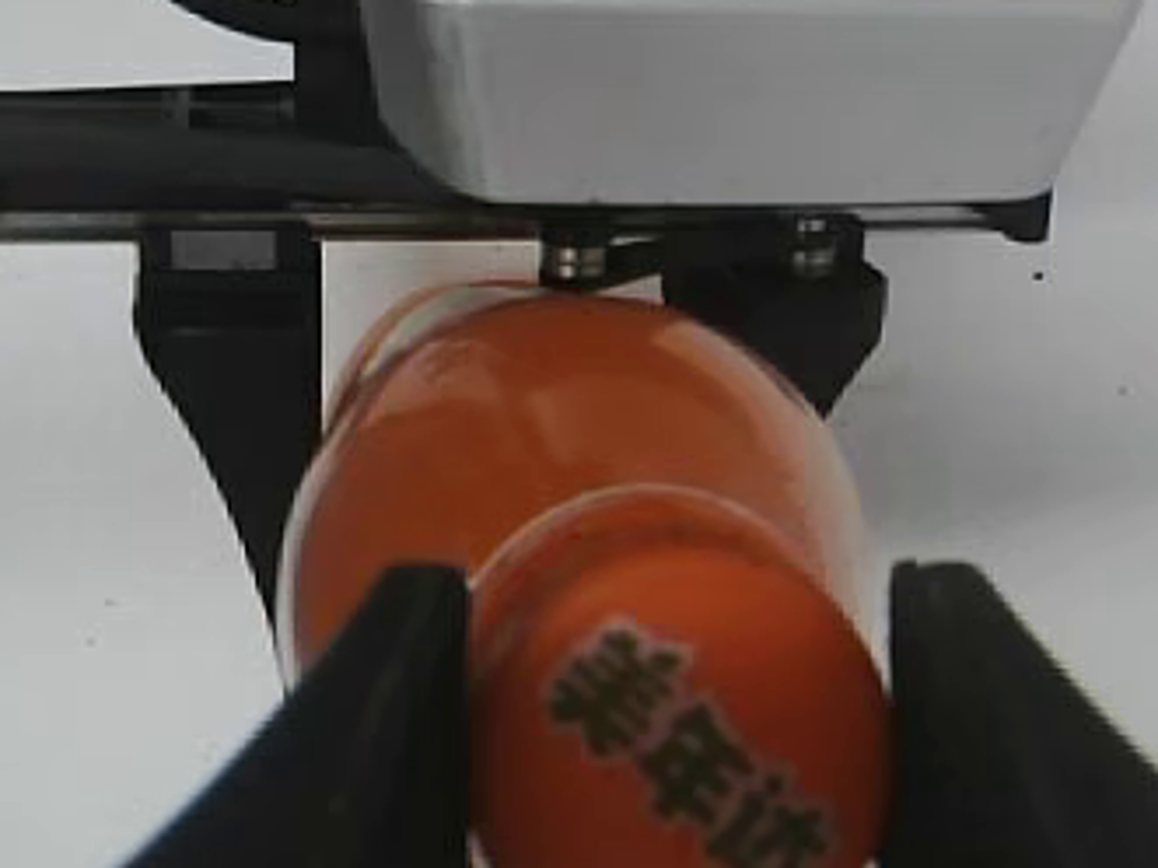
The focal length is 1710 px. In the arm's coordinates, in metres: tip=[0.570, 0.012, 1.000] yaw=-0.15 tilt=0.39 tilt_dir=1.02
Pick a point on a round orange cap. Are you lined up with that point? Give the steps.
Round orange cap: pixel (687, 761)
Spot straight below the gripper: (684, 698)
Error right in the picture ≈ -0.002 m
Error up in the picture ≈ 0.000 m
Picture right, in the arm's axes = (cos(yaw), sin(yaw)) = (cos(-0.15), sin(-0.15)) = (0.989, -0.149)
Picture up, in the arm's axes = (-sin(yaw), cos(yaw)) = (0.149, 0.989)
Move = error right × picture right + error up × picture up = -0.002 × (0.989, -0.149) + 0.000 × (0.149, 0.989) = (-0.002, 0.000) m
Target = tip + move = (0.570, 0.012) + (-0.002, 0.000) = (0.568, 0.012) m
Length of the move = √((-0.002)² + 0.000²) = 0.002 m
Lined up (within 0.02 m)? 0.002 < 0.02, so yes
